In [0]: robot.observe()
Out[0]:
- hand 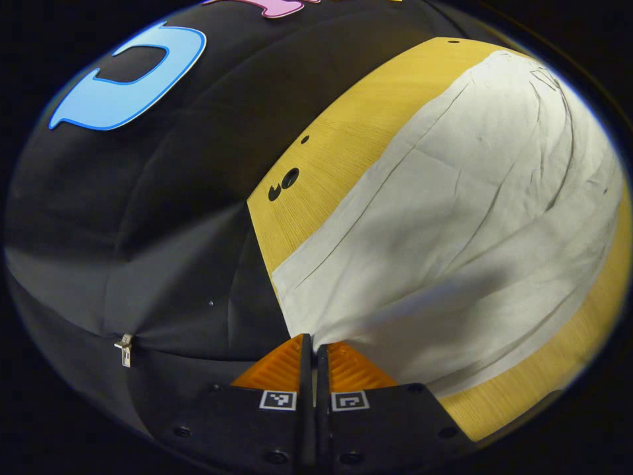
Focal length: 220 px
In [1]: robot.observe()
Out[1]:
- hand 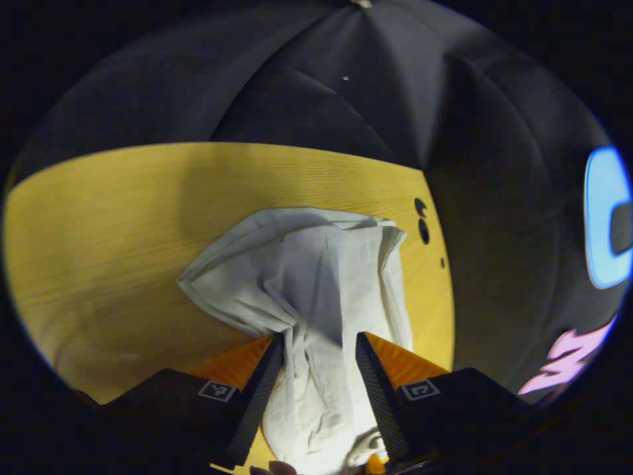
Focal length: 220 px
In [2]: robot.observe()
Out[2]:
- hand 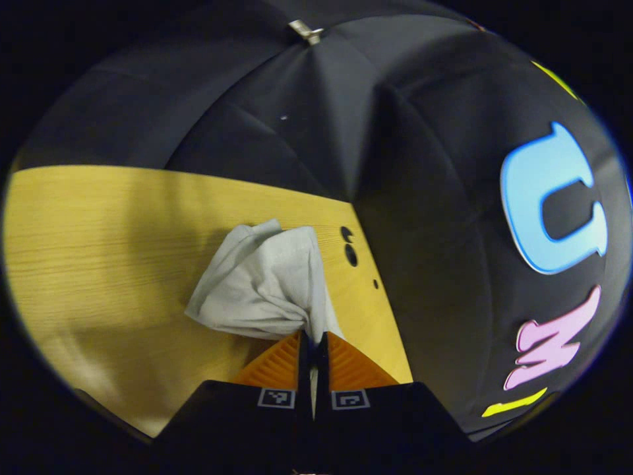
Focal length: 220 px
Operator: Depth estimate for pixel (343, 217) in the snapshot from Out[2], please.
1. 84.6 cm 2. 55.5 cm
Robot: 2.
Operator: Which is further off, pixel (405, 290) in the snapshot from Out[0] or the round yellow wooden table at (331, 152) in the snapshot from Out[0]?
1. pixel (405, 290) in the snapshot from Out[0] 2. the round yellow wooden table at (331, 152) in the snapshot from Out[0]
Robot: 2.
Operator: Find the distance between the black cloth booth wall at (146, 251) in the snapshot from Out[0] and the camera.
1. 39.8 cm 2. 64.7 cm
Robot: 1.
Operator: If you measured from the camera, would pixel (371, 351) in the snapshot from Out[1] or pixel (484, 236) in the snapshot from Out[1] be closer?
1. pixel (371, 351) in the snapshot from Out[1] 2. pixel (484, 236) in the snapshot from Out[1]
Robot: 1.
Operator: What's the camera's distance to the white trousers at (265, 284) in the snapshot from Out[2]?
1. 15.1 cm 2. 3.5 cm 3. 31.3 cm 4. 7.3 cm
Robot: 1.
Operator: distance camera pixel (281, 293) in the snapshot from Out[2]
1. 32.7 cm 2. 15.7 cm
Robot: 2.
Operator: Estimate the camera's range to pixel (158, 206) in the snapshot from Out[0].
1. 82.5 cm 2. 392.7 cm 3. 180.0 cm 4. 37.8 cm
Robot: 4.
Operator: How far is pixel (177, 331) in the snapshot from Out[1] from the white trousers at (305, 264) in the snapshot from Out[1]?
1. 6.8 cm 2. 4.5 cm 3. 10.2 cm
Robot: 3.
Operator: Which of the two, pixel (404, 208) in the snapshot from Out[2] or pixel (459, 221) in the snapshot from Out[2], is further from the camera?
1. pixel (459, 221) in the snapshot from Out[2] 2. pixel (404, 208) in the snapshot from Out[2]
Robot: 2.
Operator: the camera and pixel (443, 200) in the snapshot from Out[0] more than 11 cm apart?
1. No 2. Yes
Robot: 2.
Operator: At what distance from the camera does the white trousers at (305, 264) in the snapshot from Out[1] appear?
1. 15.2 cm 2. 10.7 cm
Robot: 1.
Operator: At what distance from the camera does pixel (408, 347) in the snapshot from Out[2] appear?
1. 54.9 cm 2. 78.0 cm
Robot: 1.
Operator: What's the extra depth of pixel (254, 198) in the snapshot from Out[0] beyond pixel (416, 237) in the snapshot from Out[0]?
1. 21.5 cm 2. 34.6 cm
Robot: 2.
